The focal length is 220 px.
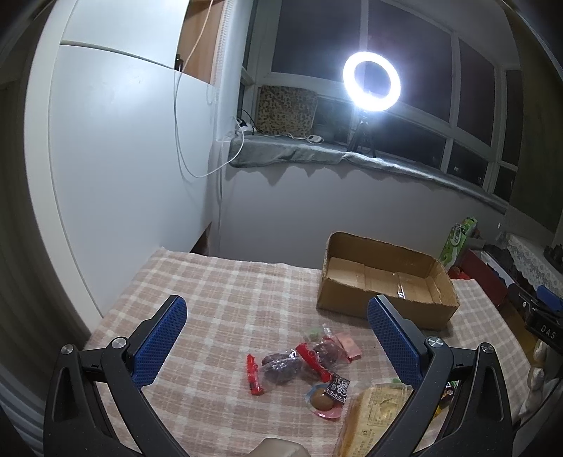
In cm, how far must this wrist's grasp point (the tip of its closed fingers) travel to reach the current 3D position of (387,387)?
17.7

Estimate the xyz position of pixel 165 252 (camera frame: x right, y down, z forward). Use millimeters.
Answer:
(-232, 38, 409)

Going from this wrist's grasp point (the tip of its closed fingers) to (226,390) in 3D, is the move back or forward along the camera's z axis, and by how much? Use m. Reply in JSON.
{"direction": "forward", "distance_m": 0.064}

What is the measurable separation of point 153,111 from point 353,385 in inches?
21.66

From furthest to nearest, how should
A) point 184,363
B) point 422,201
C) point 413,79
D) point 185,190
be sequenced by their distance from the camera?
point 413,79, point 422,201, point 185,190, point 184,363

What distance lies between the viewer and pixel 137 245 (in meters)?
0.351

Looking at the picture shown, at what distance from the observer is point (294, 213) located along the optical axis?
2.677 feet

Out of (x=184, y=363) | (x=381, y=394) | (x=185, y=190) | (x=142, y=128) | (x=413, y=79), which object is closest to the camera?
(x=381, y=394)

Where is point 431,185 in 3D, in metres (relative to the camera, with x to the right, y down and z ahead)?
(0.646, -0.204, 0.725)

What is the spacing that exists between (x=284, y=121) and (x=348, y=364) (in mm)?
1343

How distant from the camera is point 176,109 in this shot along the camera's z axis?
0.397 meters

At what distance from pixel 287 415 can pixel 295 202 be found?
2.293 ft

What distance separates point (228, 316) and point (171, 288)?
0.114 metres

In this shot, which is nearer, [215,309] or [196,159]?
[215,309]

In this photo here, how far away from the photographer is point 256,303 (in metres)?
0.331

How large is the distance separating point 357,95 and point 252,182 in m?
0.548

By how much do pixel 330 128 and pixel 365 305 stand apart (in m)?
1.227

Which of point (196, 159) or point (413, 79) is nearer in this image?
point (196, 159)

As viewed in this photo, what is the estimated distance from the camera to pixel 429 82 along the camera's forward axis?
3.516 feet

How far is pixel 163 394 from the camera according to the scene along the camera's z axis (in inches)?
6.72

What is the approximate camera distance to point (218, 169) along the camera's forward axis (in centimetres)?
74.9

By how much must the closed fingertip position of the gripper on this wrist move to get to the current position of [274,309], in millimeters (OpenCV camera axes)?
(-4, 81, 190)

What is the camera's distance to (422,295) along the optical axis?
36.1cm

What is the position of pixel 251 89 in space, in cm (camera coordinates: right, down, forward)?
(-17.3, -93.7, 117.7)

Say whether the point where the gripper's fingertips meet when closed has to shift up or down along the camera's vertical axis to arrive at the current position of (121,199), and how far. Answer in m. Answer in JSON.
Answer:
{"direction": "up", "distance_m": 0.092}

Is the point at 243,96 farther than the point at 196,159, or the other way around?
the point at 243,96

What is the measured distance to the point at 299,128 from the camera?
1.261 metres
